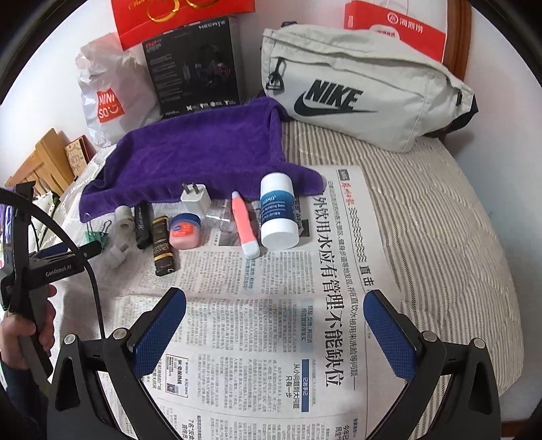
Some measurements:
the surface at x=305, y=131 z distance from camera (centimeters) ... 34.1
more distant of the grey Nike bag located at x=358, y=91 / the bottle located at x=278, y=211 ... grey Nike bag
the surface at x=203, y=339 range from camera (centimeters) ... 15.7
lens-to-surface at x=319, y=286 distance (centimeters) ... 18.2
